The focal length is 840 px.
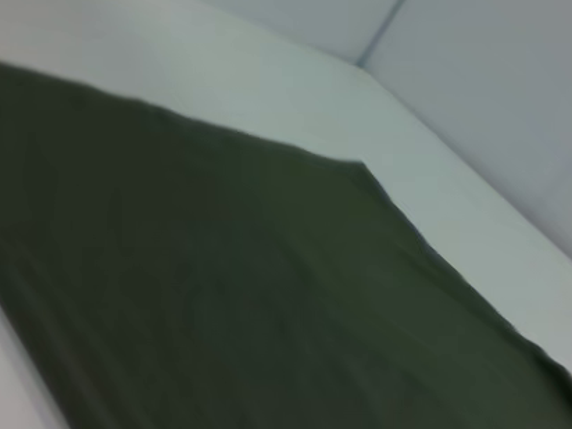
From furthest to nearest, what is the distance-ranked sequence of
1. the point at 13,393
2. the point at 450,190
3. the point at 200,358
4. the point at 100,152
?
the point at 450,190
the point at 100,152
the point at 200,358
the point at 13,393

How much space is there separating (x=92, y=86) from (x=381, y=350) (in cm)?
30.3

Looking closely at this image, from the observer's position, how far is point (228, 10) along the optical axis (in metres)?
1.149

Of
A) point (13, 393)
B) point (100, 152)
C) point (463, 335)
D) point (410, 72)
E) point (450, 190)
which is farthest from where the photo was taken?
point (410, 72)

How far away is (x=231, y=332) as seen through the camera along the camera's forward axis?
0.472 meters

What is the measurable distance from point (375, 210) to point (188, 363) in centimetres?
40.1

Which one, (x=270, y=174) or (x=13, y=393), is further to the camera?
(x=270, y=174)

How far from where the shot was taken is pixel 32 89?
23.31 inches

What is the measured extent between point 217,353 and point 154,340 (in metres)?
0.039

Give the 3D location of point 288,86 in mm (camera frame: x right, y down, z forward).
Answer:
(2, -152, 1003)

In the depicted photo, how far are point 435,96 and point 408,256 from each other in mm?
579

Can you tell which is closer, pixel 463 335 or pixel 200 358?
pixel 200 358

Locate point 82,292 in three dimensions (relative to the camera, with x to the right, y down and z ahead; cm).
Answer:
(-10.3, 3.9, 42.4)

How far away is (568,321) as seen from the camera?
857mm

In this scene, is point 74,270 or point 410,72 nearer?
point 74,270

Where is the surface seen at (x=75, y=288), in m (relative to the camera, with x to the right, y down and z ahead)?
(-0.106, 0.037, 0.424)

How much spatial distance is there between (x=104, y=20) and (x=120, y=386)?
52.2 centimetres

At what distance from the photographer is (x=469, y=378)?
601 millimetres

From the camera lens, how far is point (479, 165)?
120.2 centimetres

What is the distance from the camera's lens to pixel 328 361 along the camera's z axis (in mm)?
508

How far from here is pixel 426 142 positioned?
3.866 feet

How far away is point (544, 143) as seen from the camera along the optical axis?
1.142m

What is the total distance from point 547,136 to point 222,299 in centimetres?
76.2
